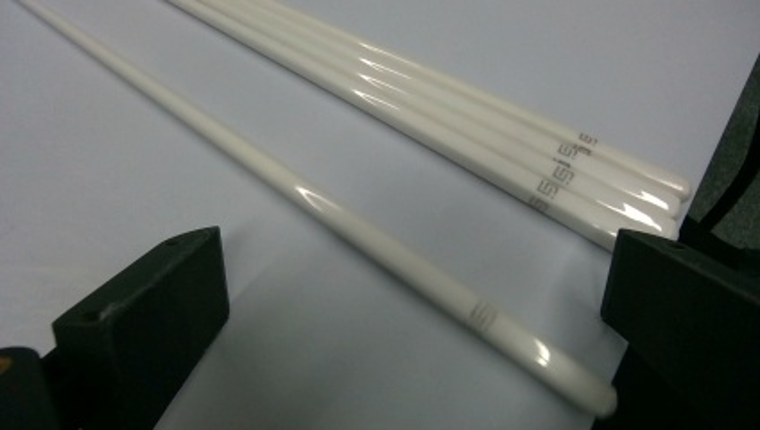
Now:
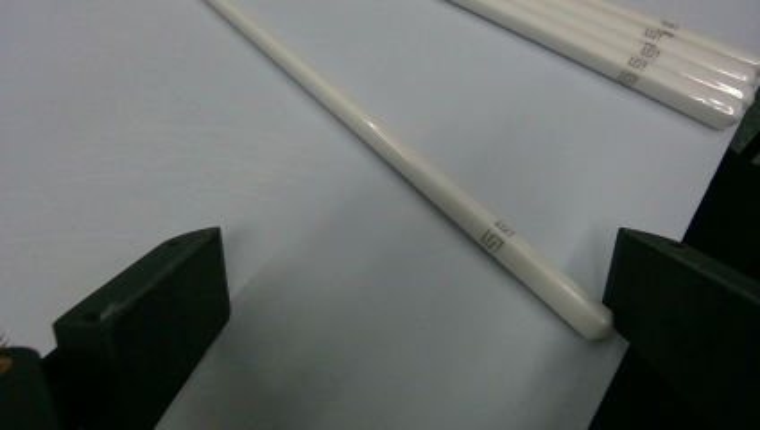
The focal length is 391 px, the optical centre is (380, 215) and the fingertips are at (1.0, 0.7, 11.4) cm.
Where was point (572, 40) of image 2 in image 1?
[478, 157]
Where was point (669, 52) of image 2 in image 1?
[585, 174]
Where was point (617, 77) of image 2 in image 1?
[529, 202]
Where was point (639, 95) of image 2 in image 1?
[552, 222]
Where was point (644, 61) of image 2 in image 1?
[555, 186]
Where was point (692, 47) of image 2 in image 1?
[610, 167]
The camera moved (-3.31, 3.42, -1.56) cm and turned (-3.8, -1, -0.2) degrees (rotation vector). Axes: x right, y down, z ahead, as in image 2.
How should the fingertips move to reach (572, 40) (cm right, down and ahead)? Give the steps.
Match in image 1: (478, 157)
Lens distortion: small
With the camera's turn undone = (478, 157) rotated by (3.8, 1, 0.2) degrees = (487, 130)
Parallax in y = 130 - 40 = 90 px
Pixels from centre = 130 - 215 = -85 px
Depth = (focal length * move down - pixels from centre * move ahead) / parallax = (391 * 3.42 - (-85) * (-1.56)) / 90 = (1337.22 - 132.6) / 90 = 1204.62 / 90 = 13.4 cm
Right of the camera: about 6.7 cm
Down from the camera: about -6.1 cm
Offset = (right, down, depth) - fingertips = (6.7, -6.1, 13.4) - (1.0, 0.7, 11.4) = (5.7, -6.8, 2.0) cm
Is that point where the fingertips would close? no
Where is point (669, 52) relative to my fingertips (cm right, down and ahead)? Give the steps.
Match in image 1: (585, 174)
Lens distortion: small
With the camera's turn undone = (585, 174) rotated by (3.8, 1, 0.2) degrees = (596, 148)
Parallax in y = 148 - 52 = 96 px
Pixels from centre = 148 - 215 = -67 px
Depth = (focal length * move down - pixels from centre * move ahead) / parallax = (391 * 3.42 - (-67) * (-1.56)) / 96 = (1337.22 - 104.52) / 96 = 1232.7 / 96 = 12.8 cm
Right of the camera: about 9.6 cm
Down from the camera: about -5.4 cm
Offset = (right, down, depth) - fingertips = (9.6, -5.4, 12.8) - (1.0, 0.7, 11.4) = (8.6, -6.1, 1.4) cm
Is that point where the fingertips would close? no
